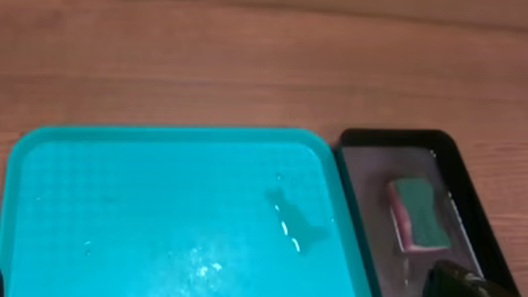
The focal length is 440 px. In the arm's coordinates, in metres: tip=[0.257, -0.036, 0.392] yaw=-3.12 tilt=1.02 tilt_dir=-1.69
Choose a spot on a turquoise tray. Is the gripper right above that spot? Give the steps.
Turquoise tray: pixel (179, 260)
Going straight down, the gripper lands: below the picture
Gap right in the picture ≈ 0.056 m
Gap up in the picture ≈ 0.105 m
Picture right, in the arm's axes = (cos(yaw), sin(yaw)) = (cos(-3.12), sin(-3.12)) = (-1.000, -0.022)
Picture up, in the arm's axes = (-sin(yaw), cos(yaw)) = (0.022, -1.000)
Move = gap right × picture right + gap up × picture up = 0.056 × (-1.000, -0.022) + 0.105 × (0.022, -1.000) = (-0.054, -0.106) m
Target = tip + move = (0.257, -0.036) + (-0.054, -0.106) = (0.203, -0.142) m
Length of the move = √((-0.054)² + (-0.106)²) = 0.119 m
Lined up (within 0.02 m)? 0.119 ≥ 0.02, so no
